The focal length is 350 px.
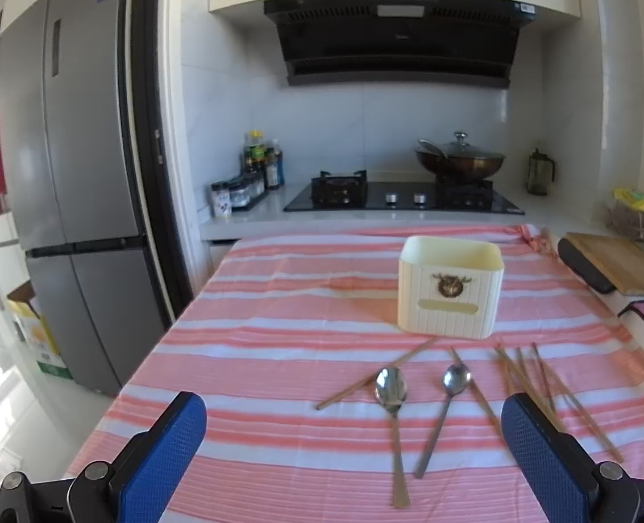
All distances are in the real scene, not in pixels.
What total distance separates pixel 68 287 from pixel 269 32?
1.339 meters

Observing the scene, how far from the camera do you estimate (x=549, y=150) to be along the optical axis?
1161 mm

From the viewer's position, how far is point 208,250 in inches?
41.72

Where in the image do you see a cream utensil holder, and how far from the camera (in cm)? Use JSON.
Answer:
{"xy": [450, 286], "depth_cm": 48.9}

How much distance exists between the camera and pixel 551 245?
31.12 inches

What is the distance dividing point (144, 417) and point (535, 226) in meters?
1.002

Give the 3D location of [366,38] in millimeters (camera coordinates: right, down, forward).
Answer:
(140, -817, 1083)

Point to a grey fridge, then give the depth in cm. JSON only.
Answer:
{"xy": [66, 192], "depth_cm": 99.6}

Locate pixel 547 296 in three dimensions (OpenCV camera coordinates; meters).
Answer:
(0.451, 0.062, 0.598)

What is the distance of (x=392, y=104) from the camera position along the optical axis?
132.3cm

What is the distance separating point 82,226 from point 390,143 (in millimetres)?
1235

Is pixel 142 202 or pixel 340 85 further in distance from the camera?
pixel 340 85

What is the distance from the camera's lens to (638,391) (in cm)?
33.2

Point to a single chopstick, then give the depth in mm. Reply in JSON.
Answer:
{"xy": [373, 377], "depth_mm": 460}

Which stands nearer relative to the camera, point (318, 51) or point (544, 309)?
point (544, 309)

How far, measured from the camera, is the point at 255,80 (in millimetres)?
1358

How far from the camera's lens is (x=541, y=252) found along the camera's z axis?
794 millimetres

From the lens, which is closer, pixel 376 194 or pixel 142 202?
pixel 142 202

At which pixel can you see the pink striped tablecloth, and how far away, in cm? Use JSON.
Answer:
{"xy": [271, 488], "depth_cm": 30.8}

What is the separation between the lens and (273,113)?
55.34 inches

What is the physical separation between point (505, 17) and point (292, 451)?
1.321 metres
